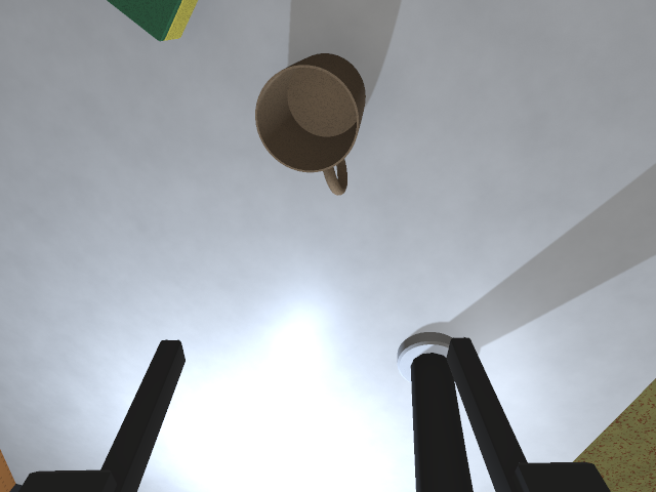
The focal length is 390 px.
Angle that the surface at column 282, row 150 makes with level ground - 90 degrees
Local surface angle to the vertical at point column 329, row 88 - 90 degrees
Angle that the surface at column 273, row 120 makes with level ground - 89 degrees
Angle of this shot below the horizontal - 58 degrees
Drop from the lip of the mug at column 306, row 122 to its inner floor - 0.095 metres
